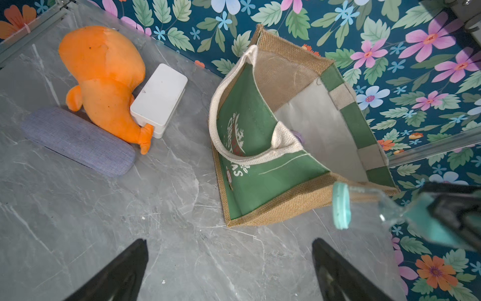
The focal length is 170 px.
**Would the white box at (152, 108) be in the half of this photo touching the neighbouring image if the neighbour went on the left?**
Yes

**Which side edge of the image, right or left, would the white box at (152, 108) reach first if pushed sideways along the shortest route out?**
Left

